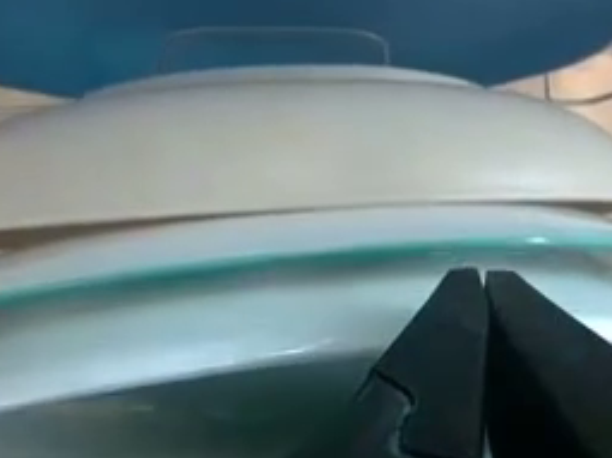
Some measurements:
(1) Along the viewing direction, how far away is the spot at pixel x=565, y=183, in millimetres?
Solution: 135
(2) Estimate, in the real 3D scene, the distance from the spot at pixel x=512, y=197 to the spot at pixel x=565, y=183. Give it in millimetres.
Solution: 13
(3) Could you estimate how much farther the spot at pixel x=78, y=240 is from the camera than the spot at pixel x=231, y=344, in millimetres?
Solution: 20
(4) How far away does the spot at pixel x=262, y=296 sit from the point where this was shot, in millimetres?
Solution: 116
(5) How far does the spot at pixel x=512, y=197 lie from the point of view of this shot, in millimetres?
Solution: 130
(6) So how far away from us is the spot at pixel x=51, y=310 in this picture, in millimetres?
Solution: 124
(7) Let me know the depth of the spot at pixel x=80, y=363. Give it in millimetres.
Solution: 113
